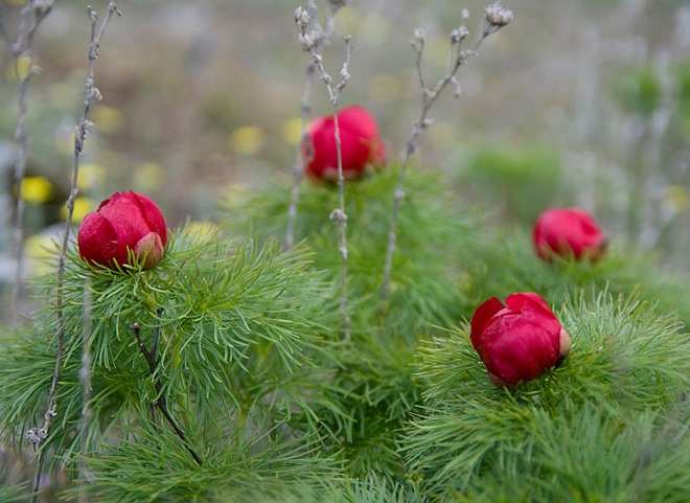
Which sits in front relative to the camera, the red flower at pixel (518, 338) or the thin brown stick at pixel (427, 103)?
I'd say the red flower.

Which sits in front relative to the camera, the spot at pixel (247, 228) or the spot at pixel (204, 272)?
I'd say the spot at pixel (204, 272).

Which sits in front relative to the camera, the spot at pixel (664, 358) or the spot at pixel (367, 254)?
I'd say the spot at pixel (664, 358).

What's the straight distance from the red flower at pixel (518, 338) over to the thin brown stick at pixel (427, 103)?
I'd say 153 mm.

